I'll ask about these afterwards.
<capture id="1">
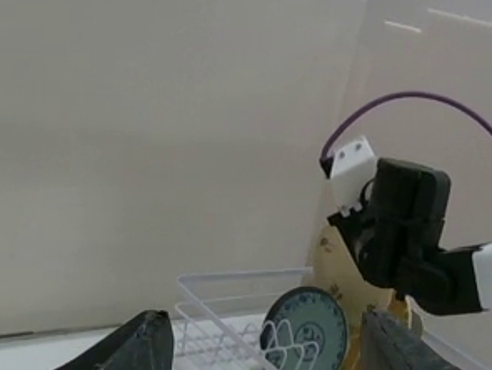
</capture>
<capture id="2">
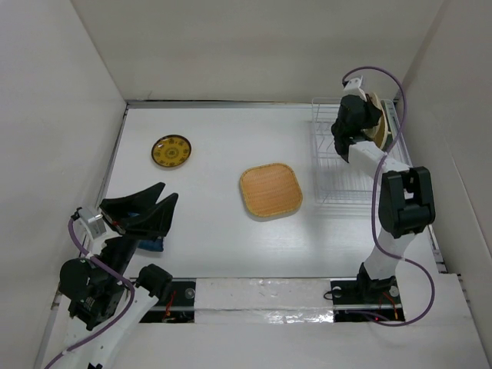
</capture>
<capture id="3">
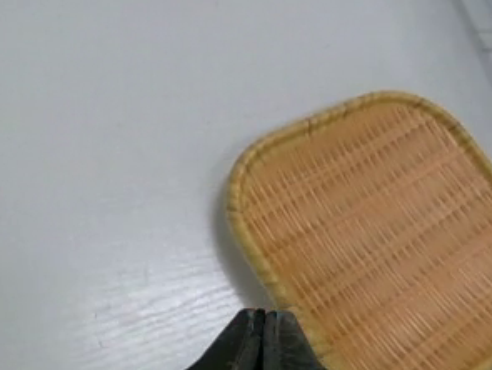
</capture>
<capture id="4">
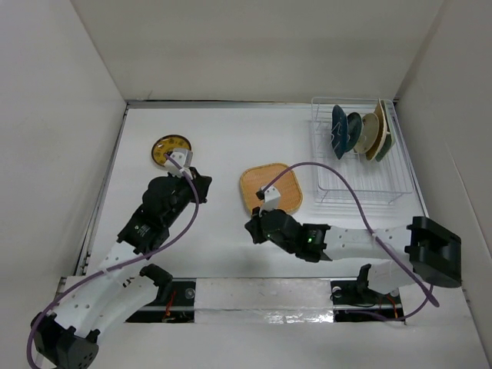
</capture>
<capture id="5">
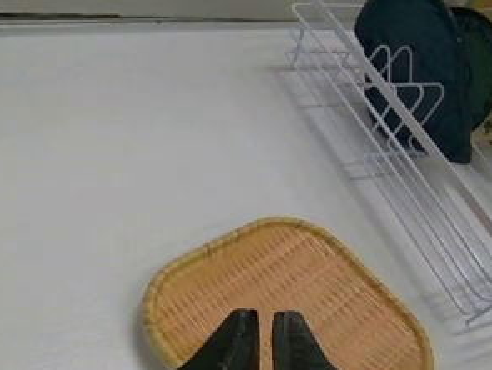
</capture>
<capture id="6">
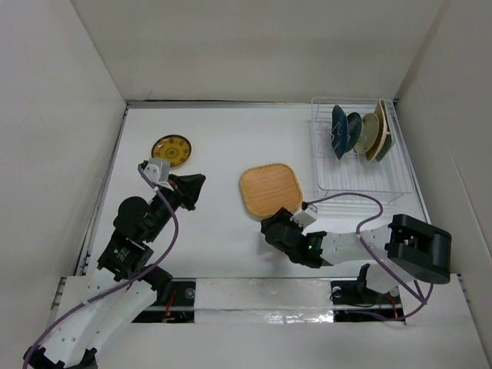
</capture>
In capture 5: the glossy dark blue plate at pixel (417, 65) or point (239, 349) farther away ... The glossy dark blue plate at pixel (417, 65).
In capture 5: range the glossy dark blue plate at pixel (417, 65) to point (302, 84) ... 13.8 cm.
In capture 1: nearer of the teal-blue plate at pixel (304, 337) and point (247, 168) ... The teal-blue plate at pixel (304, 337).
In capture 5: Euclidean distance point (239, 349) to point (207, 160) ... 50.7 cm.
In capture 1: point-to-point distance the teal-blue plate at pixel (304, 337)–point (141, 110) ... 37.5 cm.
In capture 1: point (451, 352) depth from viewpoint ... 99.3 cm.
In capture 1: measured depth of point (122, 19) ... 83.4 cm.
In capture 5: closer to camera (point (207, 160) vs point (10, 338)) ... Point (10, 338).
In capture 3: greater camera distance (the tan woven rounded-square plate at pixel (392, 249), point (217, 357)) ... The tan woven rounded-square plate at pixel (392, 249).
